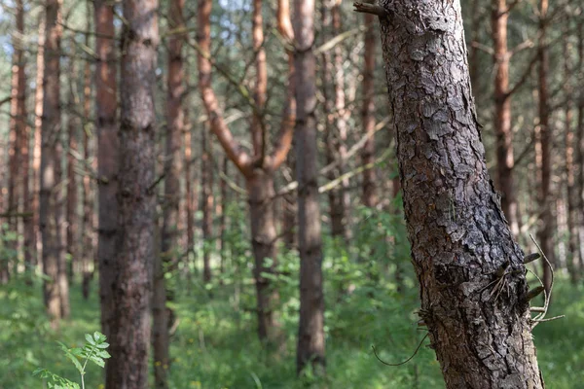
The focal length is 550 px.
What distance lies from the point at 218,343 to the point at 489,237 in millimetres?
7490

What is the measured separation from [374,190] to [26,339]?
6.25 meters

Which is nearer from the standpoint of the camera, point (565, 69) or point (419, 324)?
point (419, 324)

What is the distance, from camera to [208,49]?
8.17 m

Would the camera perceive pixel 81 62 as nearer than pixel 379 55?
No

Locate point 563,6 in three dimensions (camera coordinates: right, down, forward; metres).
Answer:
(3.86, -2.68, 7.89)

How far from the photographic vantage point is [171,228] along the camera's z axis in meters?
8.60

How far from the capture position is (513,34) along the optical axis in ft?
50.2

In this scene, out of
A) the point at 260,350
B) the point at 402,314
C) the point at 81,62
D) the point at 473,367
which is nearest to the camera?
the point at 473,367

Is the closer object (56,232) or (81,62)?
(56,232)

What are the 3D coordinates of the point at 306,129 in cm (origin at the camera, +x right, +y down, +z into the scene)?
(15, -70, 596)

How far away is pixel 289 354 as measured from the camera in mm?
7598

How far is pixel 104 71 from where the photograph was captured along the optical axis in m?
7.59

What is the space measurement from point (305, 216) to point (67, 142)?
14649 mm

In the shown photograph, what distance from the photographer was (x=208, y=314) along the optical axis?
820 centimetres

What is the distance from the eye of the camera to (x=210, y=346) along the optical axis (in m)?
8.36

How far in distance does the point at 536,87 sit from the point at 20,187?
23.0 meters

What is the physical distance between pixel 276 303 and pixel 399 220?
366 centimetres

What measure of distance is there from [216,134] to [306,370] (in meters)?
3.39

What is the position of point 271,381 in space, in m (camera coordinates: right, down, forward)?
(-0.23, 2.09, 6.19)

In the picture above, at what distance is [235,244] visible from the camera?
29.7ft

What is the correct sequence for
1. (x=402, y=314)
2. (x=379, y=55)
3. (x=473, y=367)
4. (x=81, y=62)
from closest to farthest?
(x=473, y=367), (x=402, y=314), (x=379, y=55), (x=81, y=62)

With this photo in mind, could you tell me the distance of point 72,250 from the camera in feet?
70.3
